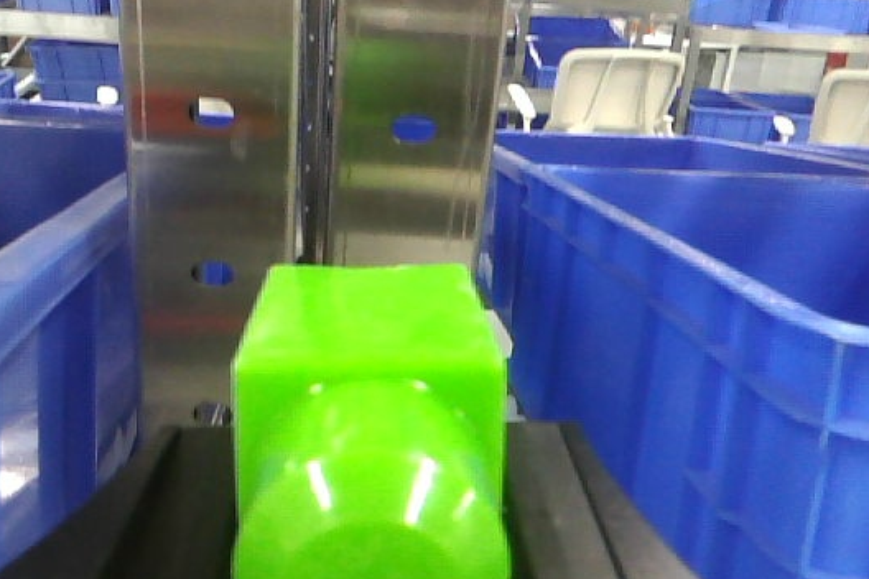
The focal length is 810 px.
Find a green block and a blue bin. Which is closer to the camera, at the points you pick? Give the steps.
Green block: pixel (371, 550), depth ~ 7.4 cm
Blue bin: pixel (715, 311), depth ~ 28.4 cm
Comparison: 7.4 < 28.4
Closer: green block
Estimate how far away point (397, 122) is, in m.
0.228
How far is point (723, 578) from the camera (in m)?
0.280
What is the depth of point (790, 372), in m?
0.239
